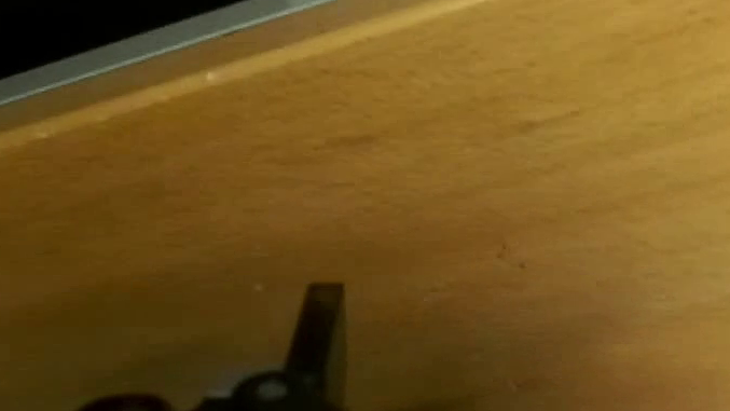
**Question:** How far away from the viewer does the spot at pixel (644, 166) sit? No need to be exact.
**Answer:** 9 in

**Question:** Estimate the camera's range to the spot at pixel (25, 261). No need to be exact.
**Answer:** 10 in

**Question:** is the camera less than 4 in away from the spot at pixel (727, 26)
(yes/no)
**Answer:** No

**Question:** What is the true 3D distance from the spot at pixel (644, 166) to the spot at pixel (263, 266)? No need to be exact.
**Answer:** 5 in

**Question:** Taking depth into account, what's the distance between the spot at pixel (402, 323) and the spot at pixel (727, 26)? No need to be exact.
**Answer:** 5 in

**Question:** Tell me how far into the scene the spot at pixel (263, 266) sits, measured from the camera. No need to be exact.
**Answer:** 10 in

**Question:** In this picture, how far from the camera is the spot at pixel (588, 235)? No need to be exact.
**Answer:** 9 in

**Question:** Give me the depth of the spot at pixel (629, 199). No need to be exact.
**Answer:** 9 in

